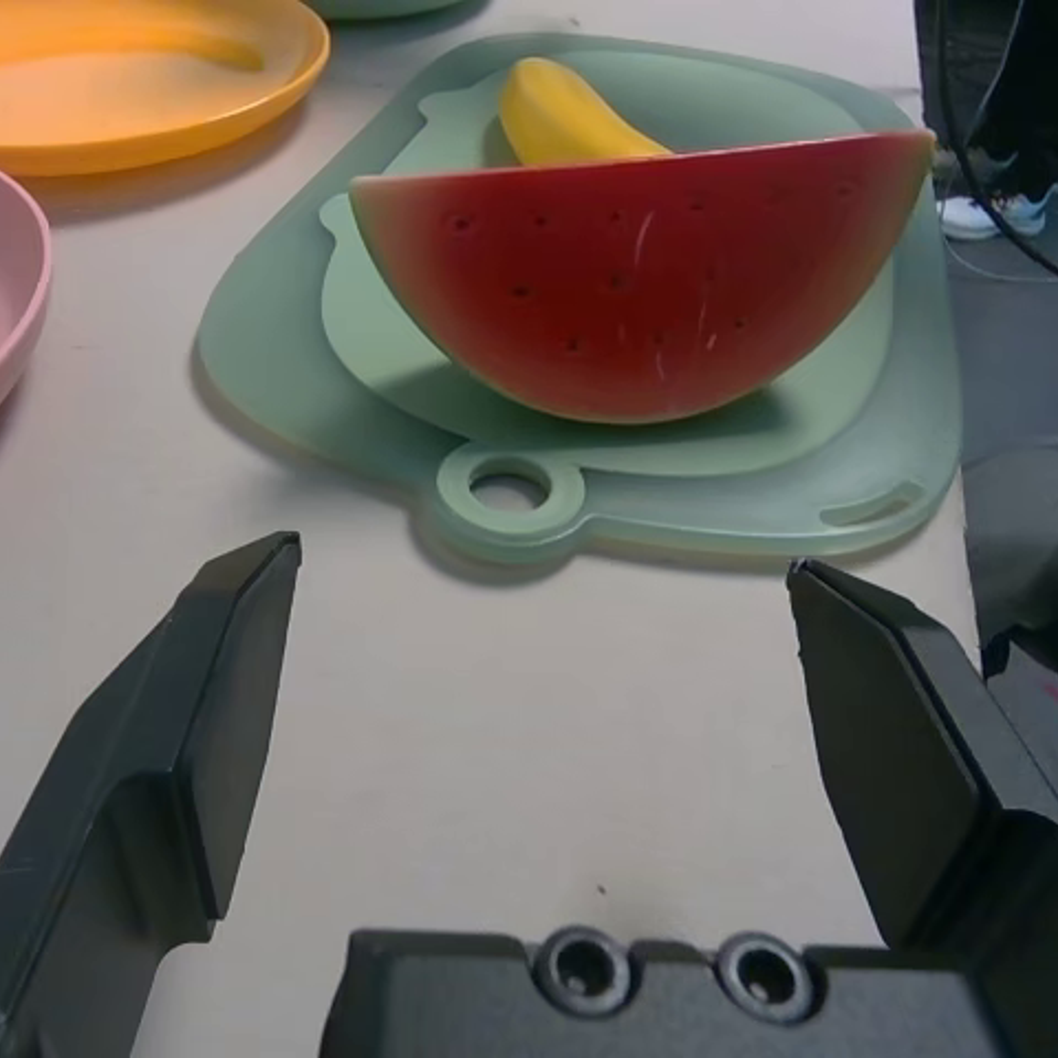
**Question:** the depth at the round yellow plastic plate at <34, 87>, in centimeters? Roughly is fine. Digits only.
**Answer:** 36

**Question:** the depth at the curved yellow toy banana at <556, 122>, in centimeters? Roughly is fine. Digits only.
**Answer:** 30

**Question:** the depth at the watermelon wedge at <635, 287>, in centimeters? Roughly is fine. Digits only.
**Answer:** 20

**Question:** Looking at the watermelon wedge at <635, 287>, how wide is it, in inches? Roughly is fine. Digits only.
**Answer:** 2

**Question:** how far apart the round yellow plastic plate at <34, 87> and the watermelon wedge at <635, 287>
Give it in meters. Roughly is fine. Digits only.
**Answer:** 0.31

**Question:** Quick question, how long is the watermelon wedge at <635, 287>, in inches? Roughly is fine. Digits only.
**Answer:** 4

